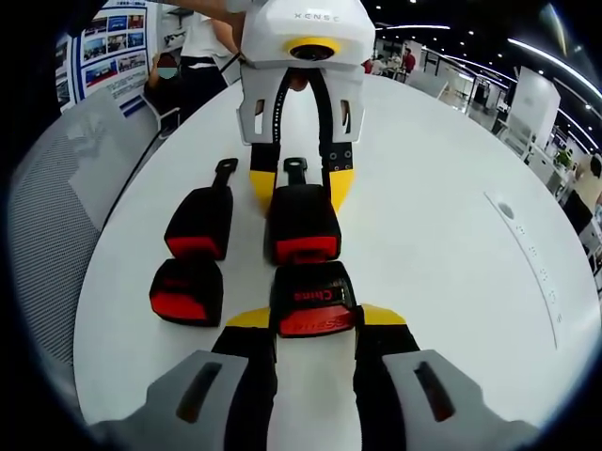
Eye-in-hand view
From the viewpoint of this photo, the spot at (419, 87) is 98.2 cm away.
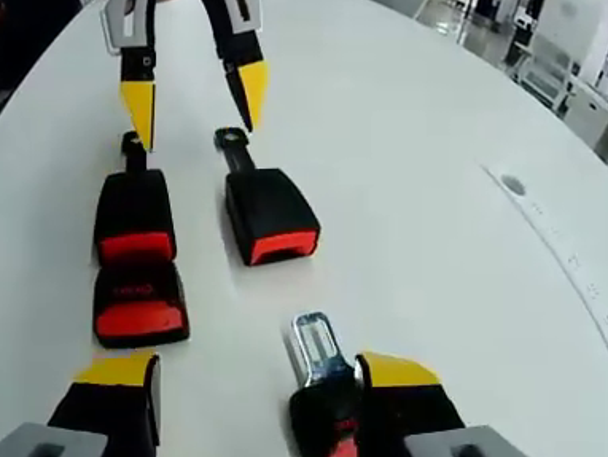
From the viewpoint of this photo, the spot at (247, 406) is 16.1 cm away.
